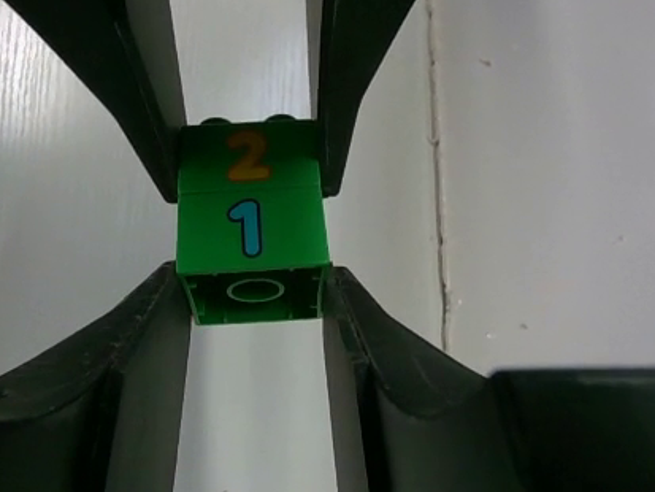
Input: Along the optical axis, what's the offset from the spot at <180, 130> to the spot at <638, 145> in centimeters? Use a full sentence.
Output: From the camera, the spot at <638, 145> is more distant than the spot at <180, 130> by 33.9 cm.
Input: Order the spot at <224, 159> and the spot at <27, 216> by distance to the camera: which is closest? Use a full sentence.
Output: In the comparison between the spot at <224, 159> and the spot at <27, 216>, the closer to the camera is the spot at <224, 159>.
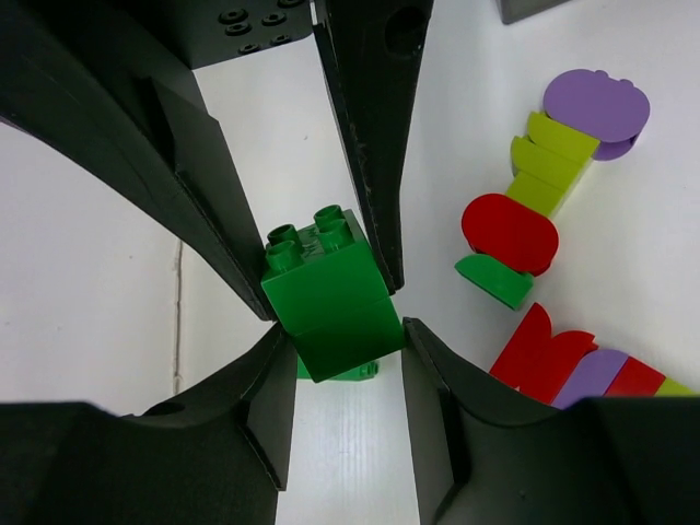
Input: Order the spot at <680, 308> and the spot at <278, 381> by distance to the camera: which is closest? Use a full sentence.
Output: In the comparison between the spot at <680, 308> and the spot at <278, 381>, the closer to the camera is the spot at <278, 381>.
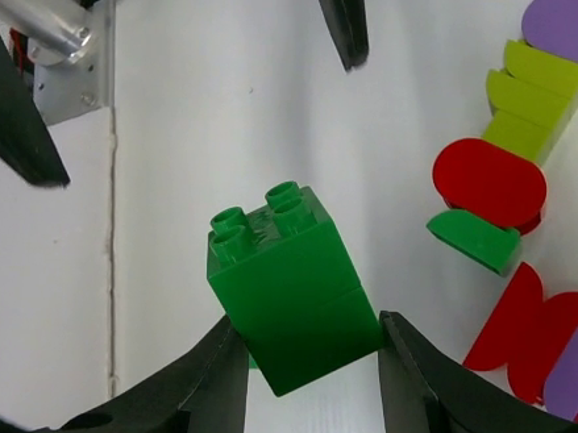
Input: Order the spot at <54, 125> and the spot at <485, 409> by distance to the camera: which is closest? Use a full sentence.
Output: In the comparison between the spot at <54, 125> and the spot at <485, 409>, the closer to the camera is the spot at <485, 409>.
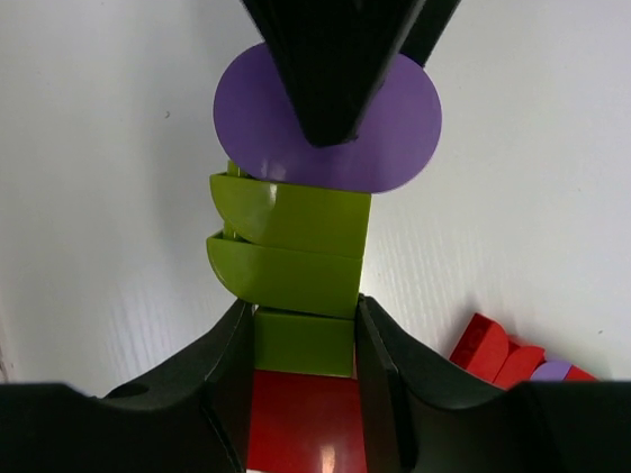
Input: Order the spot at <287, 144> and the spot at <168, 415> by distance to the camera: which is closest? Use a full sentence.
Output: In the comparison between the spot at <287, 144> and the spot at <168, 415>, the closer to the camera is the spot at <168, 415>.
